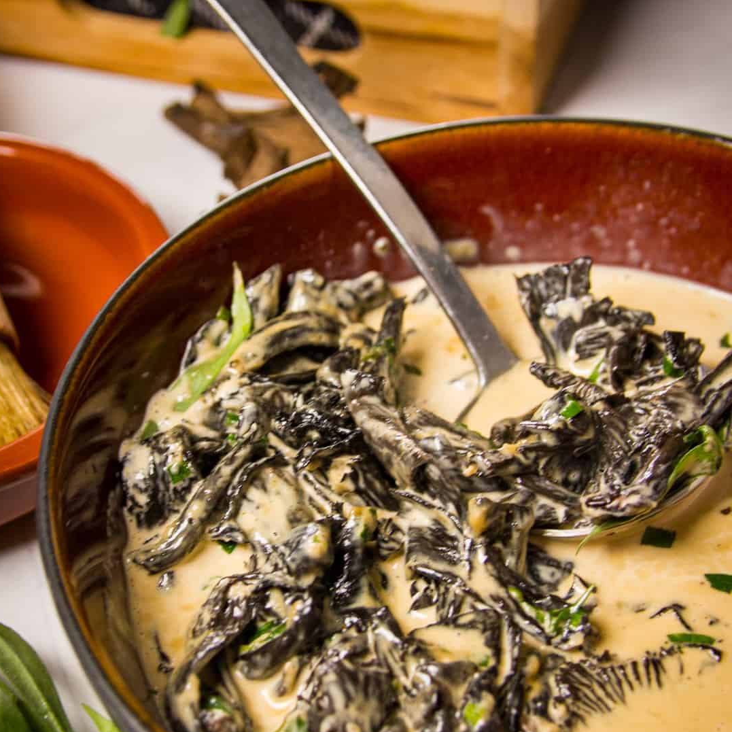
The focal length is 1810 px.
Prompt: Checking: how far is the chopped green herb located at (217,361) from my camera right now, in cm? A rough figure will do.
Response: approx. 36 cm

